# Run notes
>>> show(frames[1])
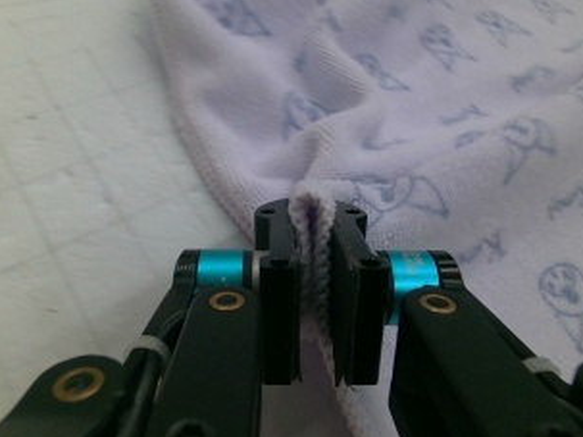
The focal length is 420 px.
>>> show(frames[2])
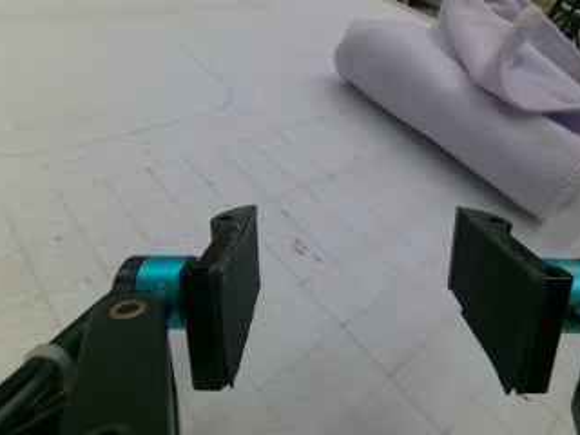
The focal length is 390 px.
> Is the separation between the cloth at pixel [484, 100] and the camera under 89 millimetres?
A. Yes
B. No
B
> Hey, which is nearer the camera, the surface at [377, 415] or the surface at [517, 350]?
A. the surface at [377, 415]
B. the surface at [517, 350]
B
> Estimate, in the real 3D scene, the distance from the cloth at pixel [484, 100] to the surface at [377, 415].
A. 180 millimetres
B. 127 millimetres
A
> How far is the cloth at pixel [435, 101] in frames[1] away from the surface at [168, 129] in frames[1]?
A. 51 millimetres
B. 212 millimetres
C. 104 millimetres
C
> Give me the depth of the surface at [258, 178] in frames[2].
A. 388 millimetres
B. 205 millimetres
B
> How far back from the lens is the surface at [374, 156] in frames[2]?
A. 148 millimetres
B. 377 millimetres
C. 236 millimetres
C
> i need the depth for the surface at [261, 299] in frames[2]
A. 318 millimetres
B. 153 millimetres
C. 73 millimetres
B
